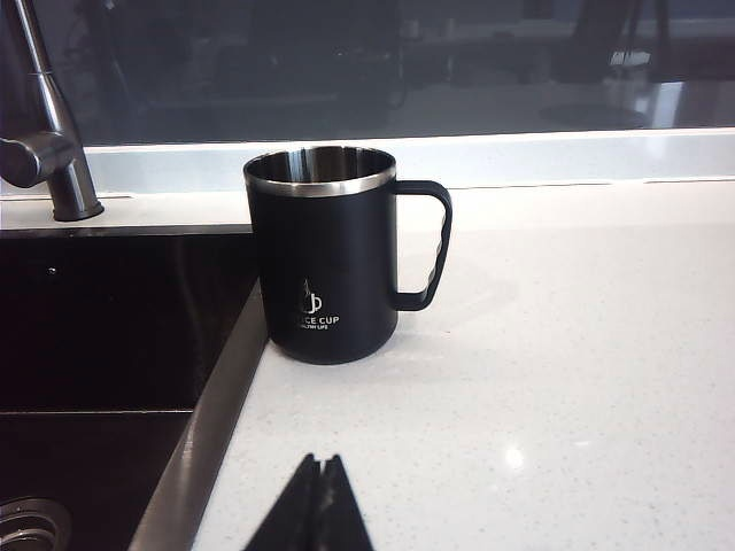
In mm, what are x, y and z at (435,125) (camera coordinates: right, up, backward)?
(70, 168, -591)

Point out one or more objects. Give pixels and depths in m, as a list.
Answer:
- pale speckled counter (552, 380): 0.281 m
- black mug (331, 258): 0.253 m

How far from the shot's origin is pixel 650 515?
7.97 inches

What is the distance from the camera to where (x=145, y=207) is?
568 millimetres

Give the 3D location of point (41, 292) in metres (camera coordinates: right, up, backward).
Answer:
(-0.310, -0.017, -0.490)

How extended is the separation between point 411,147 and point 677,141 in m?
0.289

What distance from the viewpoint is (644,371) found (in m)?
0.284

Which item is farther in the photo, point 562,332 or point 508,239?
point 508,239

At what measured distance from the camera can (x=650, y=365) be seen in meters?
0.288

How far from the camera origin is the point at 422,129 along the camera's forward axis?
1.945 ft

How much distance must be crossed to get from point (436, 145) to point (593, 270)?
0.250m

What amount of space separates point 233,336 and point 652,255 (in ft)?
1.061

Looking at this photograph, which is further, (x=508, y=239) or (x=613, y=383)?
(x=508, y=239)

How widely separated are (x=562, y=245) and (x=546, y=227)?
0.041 meters

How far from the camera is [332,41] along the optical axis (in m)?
0.554

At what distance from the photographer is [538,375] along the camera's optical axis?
0.285 meters

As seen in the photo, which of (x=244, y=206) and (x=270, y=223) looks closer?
(x=270, y=223)

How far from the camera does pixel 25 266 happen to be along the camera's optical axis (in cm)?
48.3
